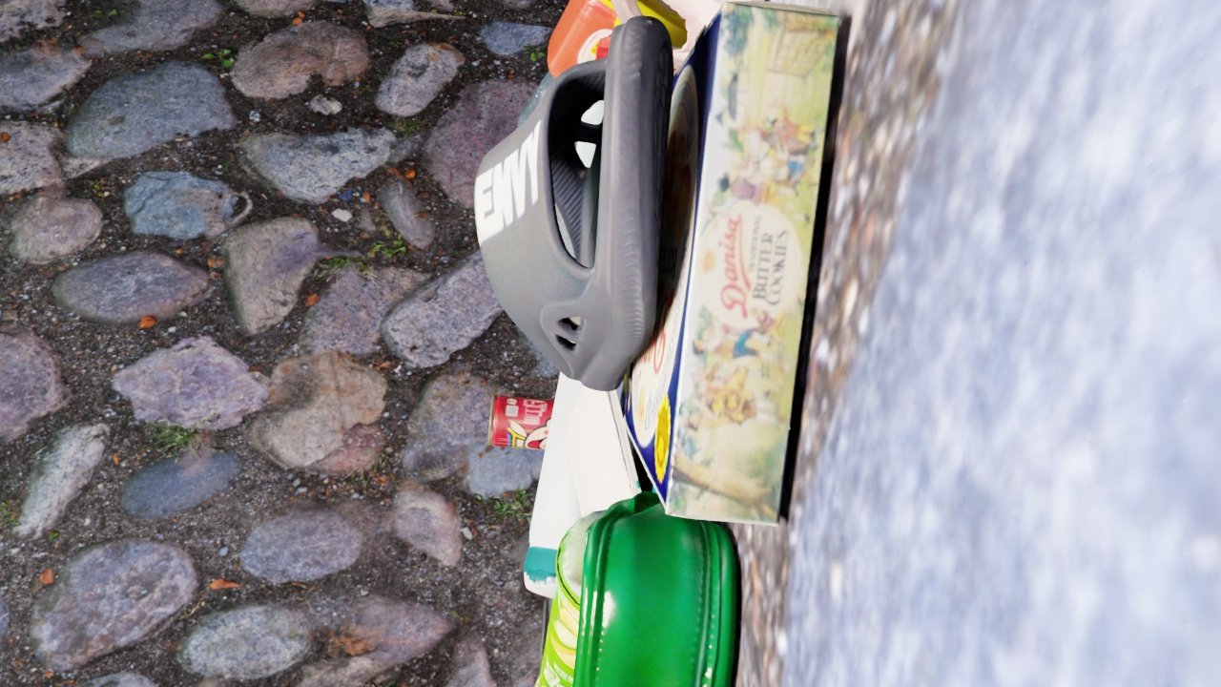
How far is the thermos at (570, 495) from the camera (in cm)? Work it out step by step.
Edge pixels: (589, 387), (549, 597)
Actual span across the view ~ 20.6 cm
Apparent span = sqrt((589 - 549)**2 + (597 - 387)**2) = 214 px
Focal length ~ 880 px
Depth = focal length * actual span / apparent span = 880 * 20.6 / 214 = 84.7 cm
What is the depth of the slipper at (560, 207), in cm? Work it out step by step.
Edge pixels: (635, 16), (610, 390)
Actual span across the view ~ 17.5 cm
Apparent span = sqrt((635 - 610)**2 + (390 - 16)**2) = 375 px
Depth = focal length * actual span / apparent span = 880 * 17.5 / 375 = 41.1 cm
